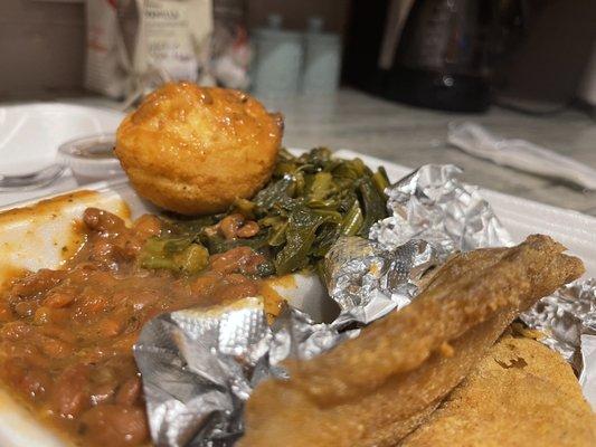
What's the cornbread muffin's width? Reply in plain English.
To fit around the cornbread muffin, the fingers should spread 6.1 cm.

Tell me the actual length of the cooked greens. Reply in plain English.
The actual length of the cooked greens is close to 9.8 cm.

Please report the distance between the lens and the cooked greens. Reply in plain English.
From the lens, the cooked greens is about 33.8 cm away.

